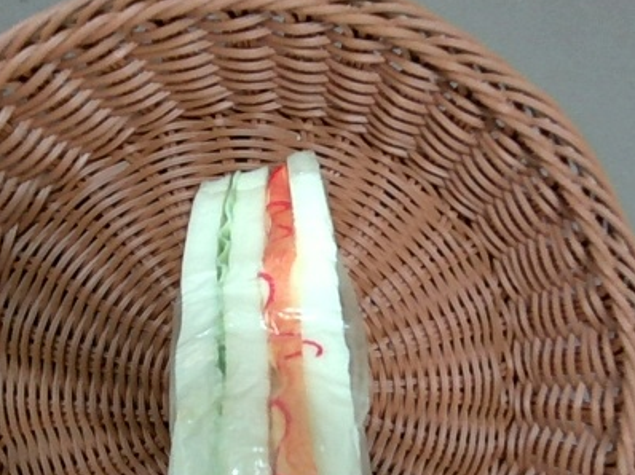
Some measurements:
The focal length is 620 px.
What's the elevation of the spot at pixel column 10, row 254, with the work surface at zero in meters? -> 0.015 meters
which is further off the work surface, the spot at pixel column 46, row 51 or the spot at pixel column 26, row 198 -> the spot at pixel column 46, row 51
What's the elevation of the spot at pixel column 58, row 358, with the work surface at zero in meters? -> 0.015 meters
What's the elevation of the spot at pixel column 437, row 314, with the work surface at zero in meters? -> 0.019 meters
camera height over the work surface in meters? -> 0.266 meters
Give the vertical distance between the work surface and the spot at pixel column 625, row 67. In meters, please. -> 0.000 meters
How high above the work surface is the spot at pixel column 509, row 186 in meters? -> 0.040 meters
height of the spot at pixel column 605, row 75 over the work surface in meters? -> 0.000 meters
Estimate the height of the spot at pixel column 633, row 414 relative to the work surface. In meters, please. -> 0.062 meters
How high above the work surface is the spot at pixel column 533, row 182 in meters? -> 0.049 meters
